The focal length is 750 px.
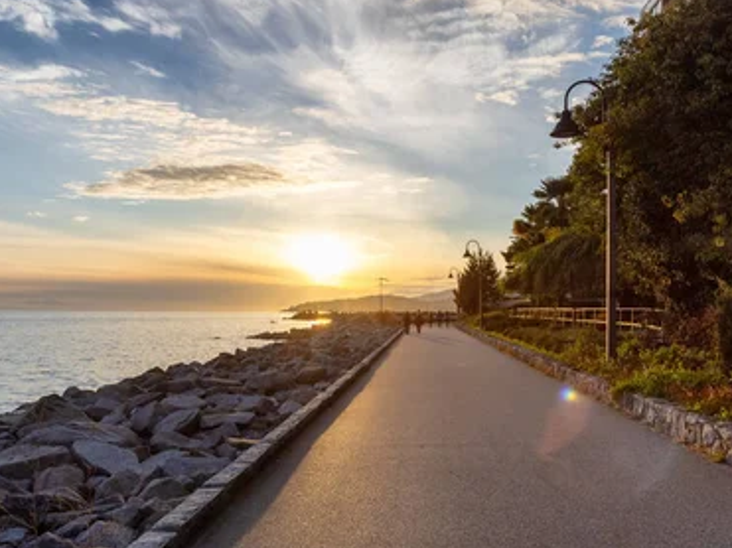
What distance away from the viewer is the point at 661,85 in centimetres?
1939

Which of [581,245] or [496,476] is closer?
[496,476]

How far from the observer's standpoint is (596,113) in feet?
73.6

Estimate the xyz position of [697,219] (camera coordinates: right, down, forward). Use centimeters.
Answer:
(885, -145, 1937)

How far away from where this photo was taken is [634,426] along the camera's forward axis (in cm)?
995

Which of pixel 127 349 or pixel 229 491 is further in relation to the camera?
pixel 127 349

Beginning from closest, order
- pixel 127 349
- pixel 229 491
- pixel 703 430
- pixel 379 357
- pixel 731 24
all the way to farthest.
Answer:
pixel 229 491
pixel 703 430
pixel 731 24
pixel 379 357
pixel 127 349

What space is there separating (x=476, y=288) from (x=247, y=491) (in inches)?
2817

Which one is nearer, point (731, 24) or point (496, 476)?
point (496, 476)

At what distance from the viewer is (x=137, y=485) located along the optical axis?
818 cm

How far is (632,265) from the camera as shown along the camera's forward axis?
23.5m

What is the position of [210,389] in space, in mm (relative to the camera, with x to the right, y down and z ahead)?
(-3577, 2685, 17859)

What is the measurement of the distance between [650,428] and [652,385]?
1.27 meters

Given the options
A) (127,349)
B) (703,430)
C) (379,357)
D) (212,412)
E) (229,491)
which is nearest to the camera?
(229,491)

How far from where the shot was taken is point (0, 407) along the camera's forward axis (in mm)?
23484

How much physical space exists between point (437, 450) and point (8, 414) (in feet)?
39.3

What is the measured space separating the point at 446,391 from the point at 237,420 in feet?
15.8

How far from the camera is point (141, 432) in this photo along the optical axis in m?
13.6

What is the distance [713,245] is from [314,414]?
11666mm

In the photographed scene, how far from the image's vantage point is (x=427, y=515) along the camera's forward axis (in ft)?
19.4

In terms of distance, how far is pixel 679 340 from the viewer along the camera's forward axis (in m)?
16.7

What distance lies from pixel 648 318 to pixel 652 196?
13.0ft

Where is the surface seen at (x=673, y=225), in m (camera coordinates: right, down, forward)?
(8.72, -1.37, 20.61)
